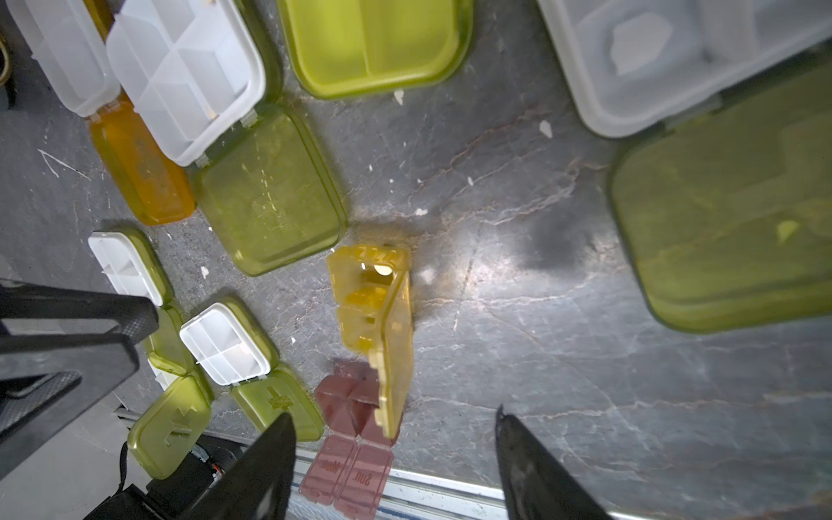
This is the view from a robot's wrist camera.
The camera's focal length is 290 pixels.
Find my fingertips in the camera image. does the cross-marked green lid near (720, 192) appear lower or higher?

higher

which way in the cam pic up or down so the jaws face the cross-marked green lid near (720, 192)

up

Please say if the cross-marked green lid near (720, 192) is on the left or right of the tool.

right

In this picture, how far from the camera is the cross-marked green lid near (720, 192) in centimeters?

about 9.4 centimetres

